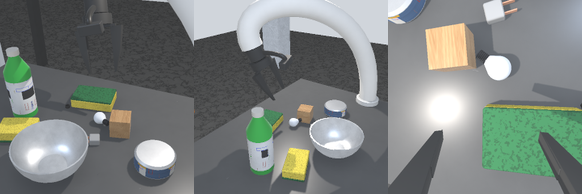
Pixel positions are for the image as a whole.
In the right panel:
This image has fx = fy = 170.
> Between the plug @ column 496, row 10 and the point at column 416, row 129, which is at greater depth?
The point at column 416, row 129 is deeper.
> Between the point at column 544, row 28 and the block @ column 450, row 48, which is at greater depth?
The point at column 544, row 28 is deeper.
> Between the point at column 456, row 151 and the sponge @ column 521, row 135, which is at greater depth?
The point at column 456, row 151 is deeper.
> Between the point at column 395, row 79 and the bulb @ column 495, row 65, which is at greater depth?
The point at column 395, row 79 is deeper.
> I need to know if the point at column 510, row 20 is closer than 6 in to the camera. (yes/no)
No
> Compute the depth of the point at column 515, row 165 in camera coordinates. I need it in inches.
I'd say 7.9 in.
